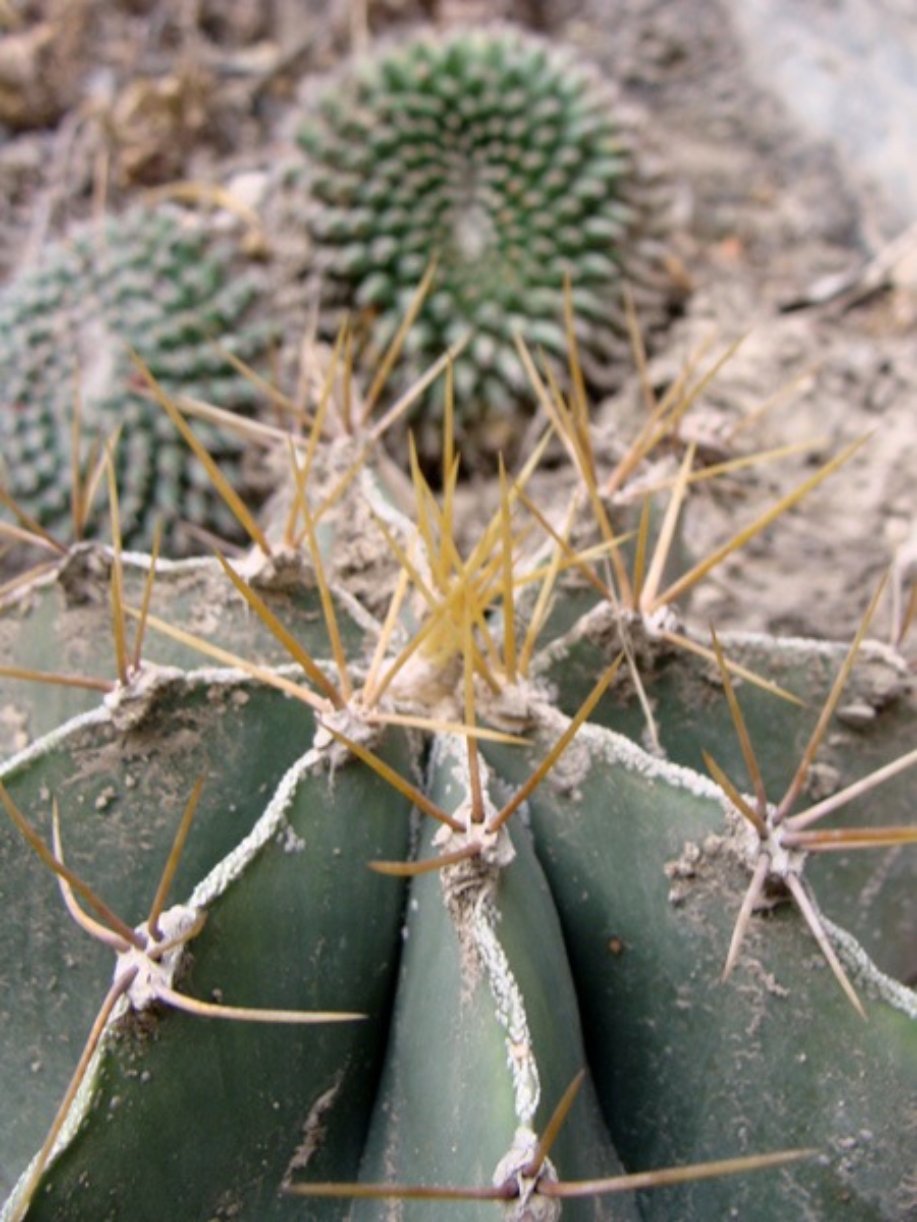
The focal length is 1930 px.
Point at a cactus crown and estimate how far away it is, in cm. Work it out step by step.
Pixel: (479, 210)
Endpoints: (406, 47), (594, 381)
Span in pixels = √((594 − 406)² + (381 − 47)²) = 383 px
Actual span ≈ 9.0 cm
Depth = focal length × actual span / span in pixels = 1930 × 9.0 / 383 = 45.4 cm
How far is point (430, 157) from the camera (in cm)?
45.3
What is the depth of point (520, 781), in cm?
28.7
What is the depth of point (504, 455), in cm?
46.3
